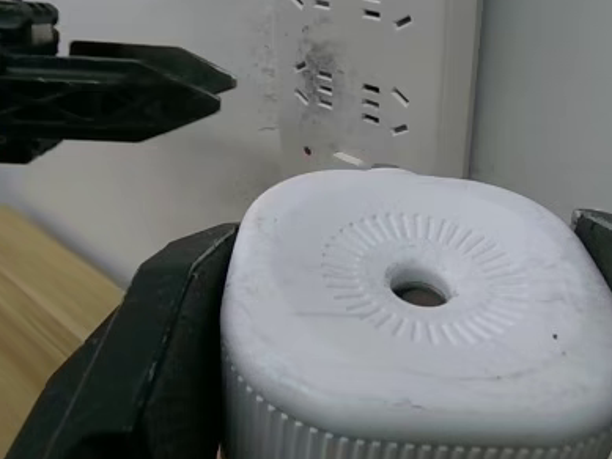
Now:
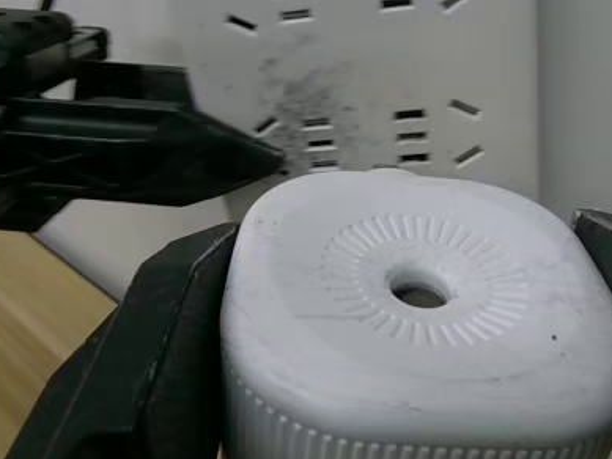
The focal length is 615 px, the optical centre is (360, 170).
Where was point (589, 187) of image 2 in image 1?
[569, 140]
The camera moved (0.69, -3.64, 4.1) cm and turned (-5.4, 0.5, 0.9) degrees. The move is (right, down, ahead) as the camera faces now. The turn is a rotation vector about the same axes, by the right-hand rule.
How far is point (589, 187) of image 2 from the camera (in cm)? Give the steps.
In image 1: (569, 140)
Lens distortion: small
Without the rotation = (569, 140) rotated by (5.4, -0.5, -0.9) degrees = (564, 78)
Shift in y = 78 - 187 = -109 px
Pixels from centre = 78 - 170 = -92 px
Depth = (focal length * move down - pixels from centre * move ahead) / shift = (615 * (-3.64) - (-92) * 4.1) / (-109) = (-2238.6 - (-377.2)) / (-109) = -1861.4 / (-109) = 17.1 cm
